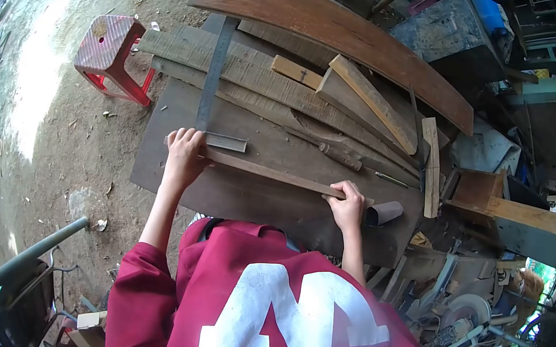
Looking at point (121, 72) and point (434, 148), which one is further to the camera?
point (121, 72)

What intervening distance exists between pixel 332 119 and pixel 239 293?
41.6 cm

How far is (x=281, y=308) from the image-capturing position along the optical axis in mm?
195

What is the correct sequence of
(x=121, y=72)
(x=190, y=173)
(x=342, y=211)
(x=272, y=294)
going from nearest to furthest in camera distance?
1. (x=272, y=294)
2. (x=190, y=173)
3. (x=342, y=211)
4. (x=121, y=72)

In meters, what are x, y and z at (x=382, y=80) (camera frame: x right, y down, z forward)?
(0.296, -0.266, 0.533)

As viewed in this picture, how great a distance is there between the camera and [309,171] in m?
0.520

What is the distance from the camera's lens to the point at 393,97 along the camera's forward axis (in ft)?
1.738

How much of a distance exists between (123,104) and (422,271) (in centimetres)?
201.4

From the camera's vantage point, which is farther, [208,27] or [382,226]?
[382,226]

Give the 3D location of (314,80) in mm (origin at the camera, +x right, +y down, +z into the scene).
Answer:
(83, -213, 465)

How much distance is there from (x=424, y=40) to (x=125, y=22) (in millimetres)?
1574

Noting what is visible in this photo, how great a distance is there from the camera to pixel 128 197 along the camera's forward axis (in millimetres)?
1135

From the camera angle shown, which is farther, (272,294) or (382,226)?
(382,226)

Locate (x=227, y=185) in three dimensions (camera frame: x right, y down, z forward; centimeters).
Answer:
(-11.5, 2.8, 49.0)

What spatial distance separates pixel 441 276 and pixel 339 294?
1.245m

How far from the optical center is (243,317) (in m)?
0.162

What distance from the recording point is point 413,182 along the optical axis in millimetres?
589

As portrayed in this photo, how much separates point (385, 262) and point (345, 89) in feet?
1.762

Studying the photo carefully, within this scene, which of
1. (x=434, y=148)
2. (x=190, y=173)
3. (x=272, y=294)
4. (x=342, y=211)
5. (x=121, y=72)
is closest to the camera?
(x=272, y=294)

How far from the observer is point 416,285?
932 millimetres

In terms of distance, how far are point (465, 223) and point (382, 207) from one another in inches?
91.20

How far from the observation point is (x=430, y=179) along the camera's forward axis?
549 mm

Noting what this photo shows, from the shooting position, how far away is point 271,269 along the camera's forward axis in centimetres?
23.5
